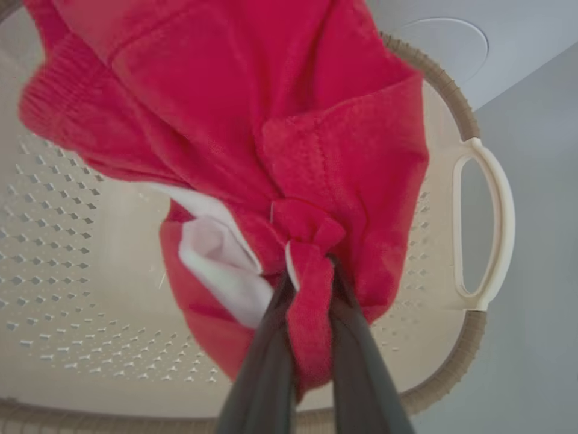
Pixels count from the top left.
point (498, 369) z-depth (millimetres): 322
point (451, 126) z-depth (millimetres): 173
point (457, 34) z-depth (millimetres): 240
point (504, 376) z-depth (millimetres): 320
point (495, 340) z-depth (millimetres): 332
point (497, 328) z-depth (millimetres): 337
